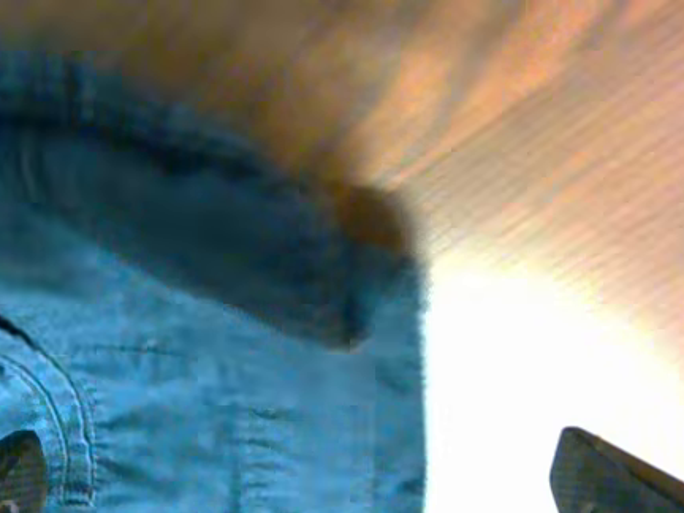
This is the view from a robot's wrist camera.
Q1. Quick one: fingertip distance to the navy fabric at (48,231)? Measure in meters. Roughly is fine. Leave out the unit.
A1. 0.13

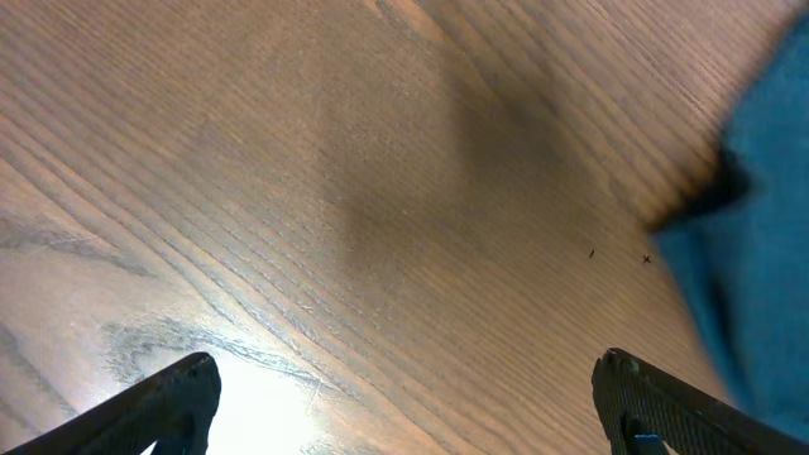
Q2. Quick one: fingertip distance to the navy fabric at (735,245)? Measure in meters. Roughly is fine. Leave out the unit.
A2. 0.28

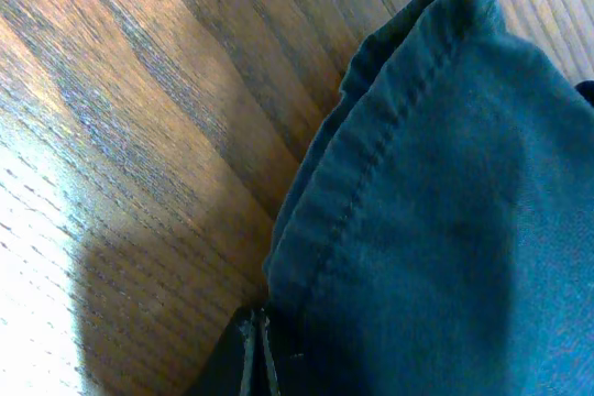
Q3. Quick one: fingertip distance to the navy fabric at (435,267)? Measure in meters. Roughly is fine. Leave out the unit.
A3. 0.05

